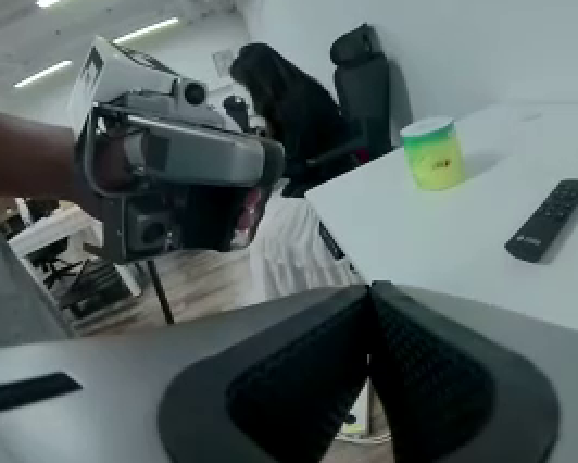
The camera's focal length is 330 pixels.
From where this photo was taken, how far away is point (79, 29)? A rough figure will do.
about 442 cm
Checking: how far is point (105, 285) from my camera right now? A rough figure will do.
about 261 cm
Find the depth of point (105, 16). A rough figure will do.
about 444 cm
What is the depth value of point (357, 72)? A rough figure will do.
about 137 cm
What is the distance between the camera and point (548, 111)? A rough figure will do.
about 54 cm
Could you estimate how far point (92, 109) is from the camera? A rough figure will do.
about 21 cm
